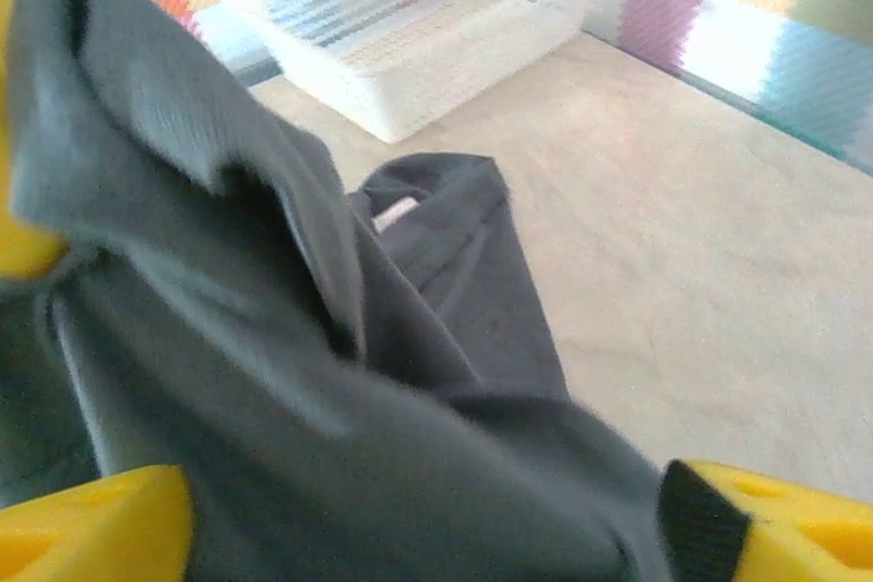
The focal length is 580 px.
How far is the cloth @ (227, 329) from my fingertips? ~4.1 cm
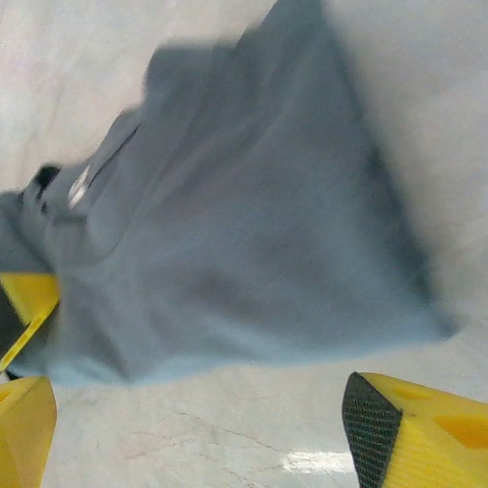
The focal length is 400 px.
How far is the cloth @ (232, 229) from my fingertips? ~10.8 cm
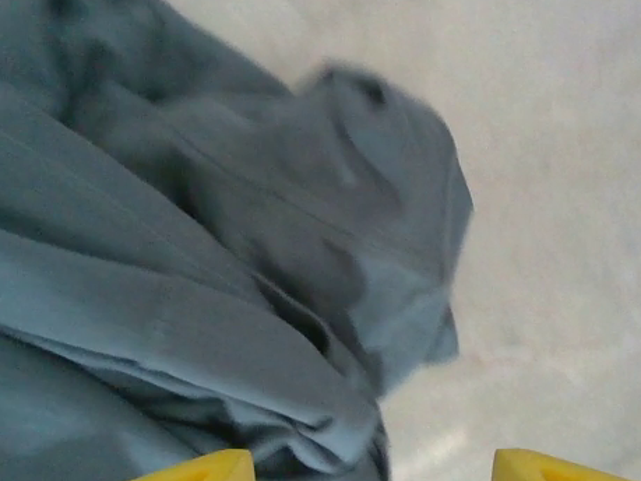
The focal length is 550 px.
How far is the grey cloth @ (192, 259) from my fingertips? ~14.7 cm
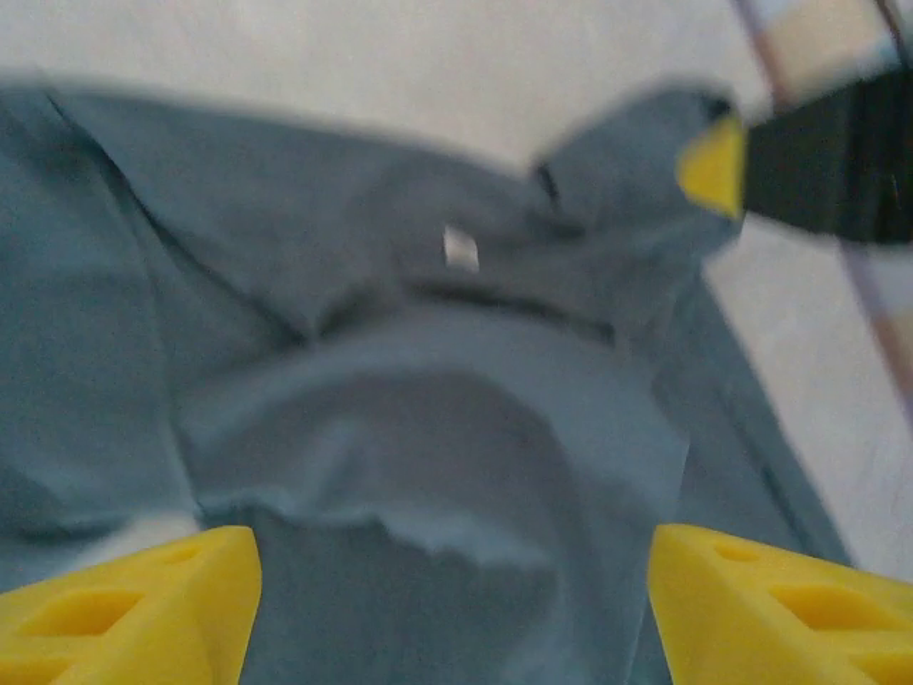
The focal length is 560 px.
How far is the grey cloth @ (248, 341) from my fingertips? ~22.5 cm
